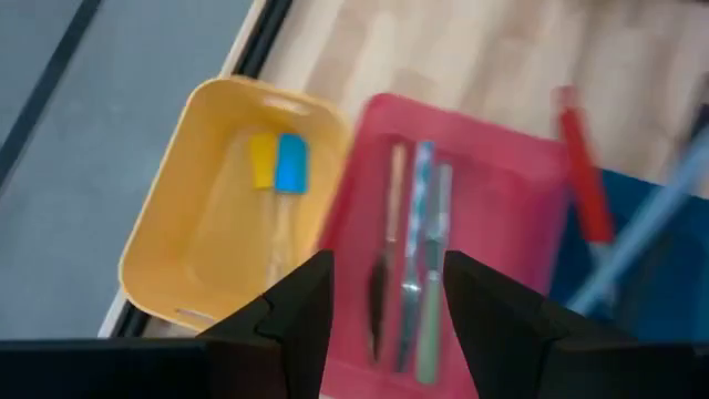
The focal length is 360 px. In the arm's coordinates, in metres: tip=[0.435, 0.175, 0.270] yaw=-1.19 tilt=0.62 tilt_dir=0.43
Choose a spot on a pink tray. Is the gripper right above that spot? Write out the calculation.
Pink tray: at (512, 190)
Going straight down, the gripper lands at: (378, 290)
Error right in the image: about 0.138 m
Error up in the image: about 0.099 m
Image right, in the arm's axes = (cos(yaw), sin(yaw)) = (cos(-1.19), sin(-1.19)) = (0.372, -0.928)
Image up, in the arm's axes = (-sin(yaw), cos(yaw)) = (0.928, 0.372)
Move = error right * image right + error up * image up = 0.138 * (0.372, -0.928) + 0.099 * (0.928, 0.372) = (0.143, -0.091) m
Target = tip + move = (0.435, 0.175) + (0.143, -0.091) = (0.578, 0.084) m
Distance to move = sqrt(0.143^2 + (-0.091)^2) = 0.169 m
Lined up (within 0.02 m)? 0.169 >= 0.02, so no
